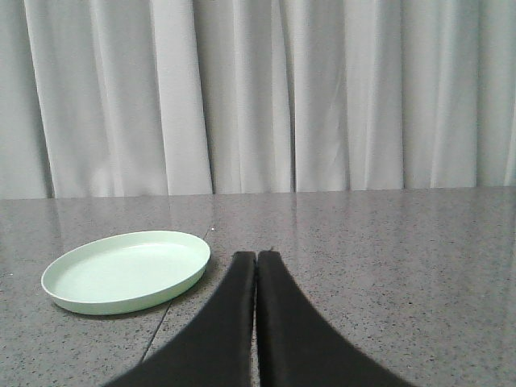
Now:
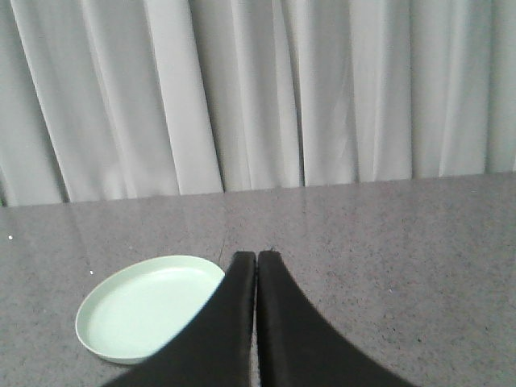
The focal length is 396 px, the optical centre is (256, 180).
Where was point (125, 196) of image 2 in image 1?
[112, 194]
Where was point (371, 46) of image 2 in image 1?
[363, 55]
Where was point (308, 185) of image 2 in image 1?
[299, 190]
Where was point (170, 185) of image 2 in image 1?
[159, 185]
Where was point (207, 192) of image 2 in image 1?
[196, 193]
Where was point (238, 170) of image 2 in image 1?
[229, 173]
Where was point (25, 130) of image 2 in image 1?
[18, 121]
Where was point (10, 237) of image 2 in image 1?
out of view
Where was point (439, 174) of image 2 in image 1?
[431, 186]
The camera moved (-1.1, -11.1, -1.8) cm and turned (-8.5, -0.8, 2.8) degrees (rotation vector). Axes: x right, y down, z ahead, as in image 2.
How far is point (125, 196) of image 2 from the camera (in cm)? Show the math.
Match in image 1: (112, 194)
Lens distortion: small
Without the rotation = (112, 194) rotated by (8.5, 0.8, -2.8) degrees = (117, 142)
Parallax in y = 142 − 196 = -54 px
Pixels from centre = 142 − 180 = -38 px
Depth = (focal length × move down − pixels from centre × move ahead) / parallax = (396 × (-11.1) − (-38) × (-1.8)) / (-54) = (-4395.6 − 68.4) / (-54) = -4464 / (-54) = 82.7 cm
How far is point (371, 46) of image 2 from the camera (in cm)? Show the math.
Match in image 1: (363, 55)
Lens distortion: small
Without the rotation = (363, 55) rotated by (8.5, 0.8, -2.8) degrees = (368, -20)
Parallax in y = -20 − 46 = -66 px
Pixels from centre = -20 − 180 = -200 px
Depth = (focal length × move down − pixels from centre × move ahead) / parallax = (396 × (-11.1) − (-200) × (-1.8)) / (-66) = (-4395.6 − 360) / (-66) = -4755.6 / (-66) = 72.1 cm
